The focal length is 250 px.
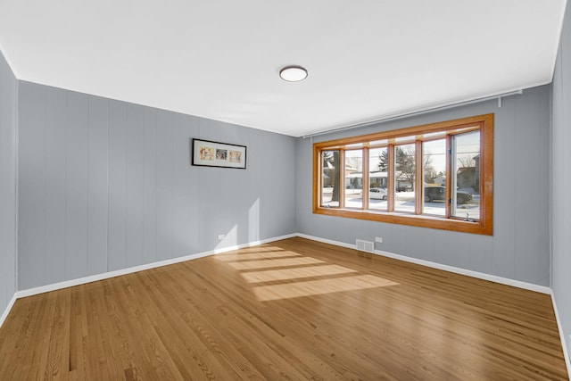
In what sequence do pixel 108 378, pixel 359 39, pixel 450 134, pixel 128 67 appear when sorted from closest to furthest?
pixel 108 378
pixel 359 39
pixel 128 67
pixel 450 134

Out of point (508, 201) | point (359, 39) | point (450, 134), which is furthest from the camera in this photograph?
point (450, 134)

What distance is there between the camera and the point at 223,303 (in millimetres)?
2812

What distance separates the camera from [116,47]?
227cm

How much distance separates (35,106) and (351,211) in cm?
518

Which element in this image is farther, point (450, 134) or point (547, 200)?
point (450, 134)

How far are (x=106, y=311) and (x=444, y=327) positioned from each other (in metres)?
3.37

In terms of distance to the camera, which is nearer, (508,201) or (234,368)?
(234,368)

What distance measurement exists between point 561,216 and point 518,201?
1.32 m

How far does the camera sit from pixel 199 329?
232 centimetres

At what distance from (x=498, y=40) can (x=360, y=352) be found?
286cm

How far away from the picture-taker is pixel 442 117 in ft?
13.0

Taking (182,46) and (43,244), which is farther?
(43,244)

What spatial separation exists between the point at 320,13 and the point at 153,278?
147 inches

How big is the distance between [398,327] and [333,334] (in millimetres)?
643

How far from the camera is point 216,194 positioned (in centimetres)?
477

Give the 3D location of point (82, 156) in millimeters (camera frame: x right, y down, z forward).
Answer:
(-2698, -451, 3312)

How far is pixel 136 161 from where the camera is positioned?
3.78 metres

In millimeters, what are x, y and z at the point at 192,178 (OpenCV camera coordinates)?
(-1657, -206, 4430)

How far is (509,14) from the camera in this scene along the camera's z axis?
181 cm

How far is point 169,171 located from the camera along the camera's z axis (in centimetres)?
413

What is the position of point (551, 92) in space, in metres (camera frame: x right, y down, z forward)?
(3.13, -1.15, 2.93)

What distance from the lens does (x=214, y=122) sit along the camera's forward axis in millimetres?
4734
